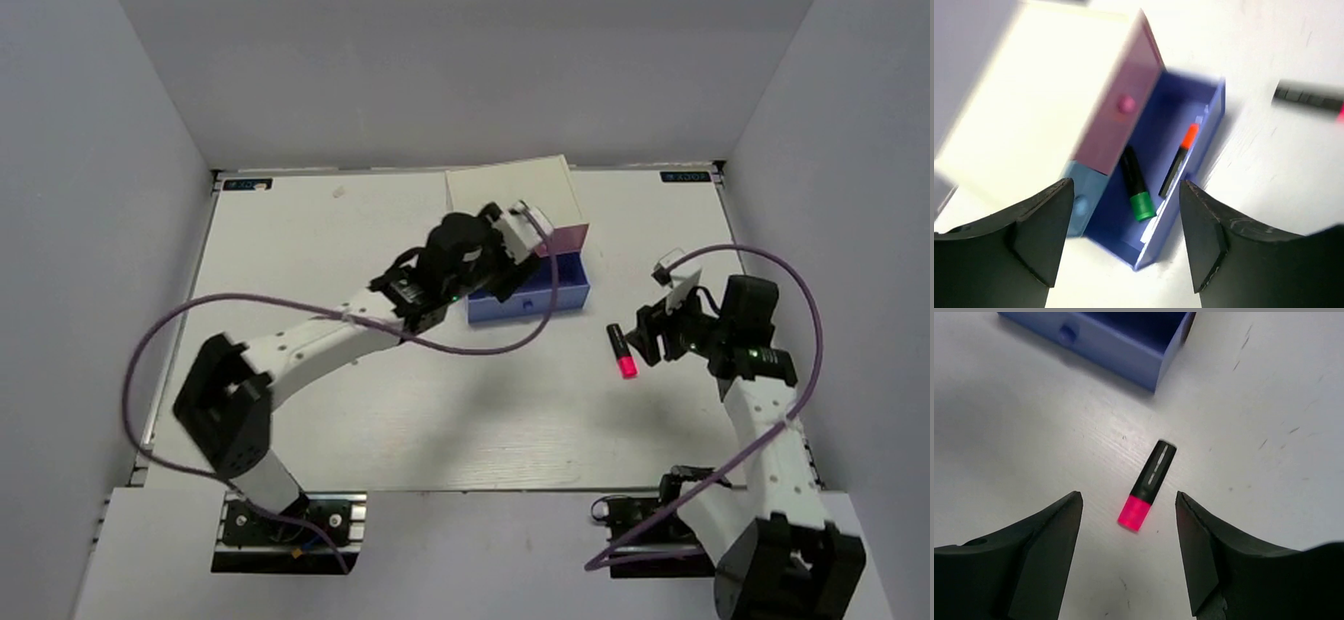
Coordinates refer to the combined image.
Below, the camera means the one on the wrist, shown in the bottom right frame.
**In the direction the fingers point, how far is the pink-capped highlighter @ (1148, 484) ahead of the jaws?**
0.08 m

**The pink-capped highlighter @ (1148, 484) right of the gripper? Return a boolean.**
true

